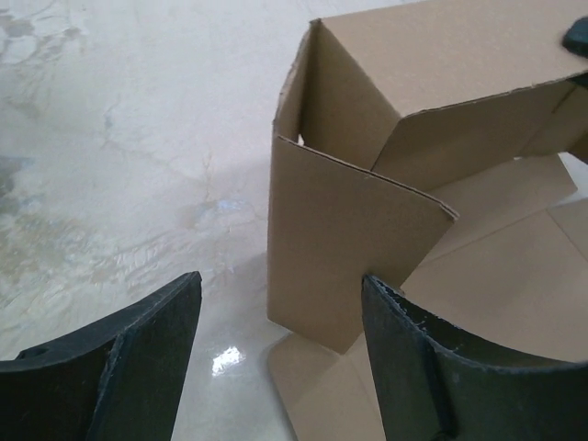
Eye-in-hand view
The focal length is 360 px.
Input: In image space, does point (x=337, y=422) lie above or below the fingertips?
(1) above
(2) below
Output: (2)
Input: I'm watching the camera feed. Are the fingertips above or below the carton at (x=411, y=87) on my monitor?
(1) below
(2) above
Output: (1)
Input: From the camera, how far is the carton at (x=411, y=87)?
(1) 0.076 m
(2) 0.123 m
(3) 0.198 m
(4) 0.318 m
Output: (2)
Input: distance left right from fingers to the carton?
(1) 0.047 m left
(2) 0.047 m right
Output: (2)
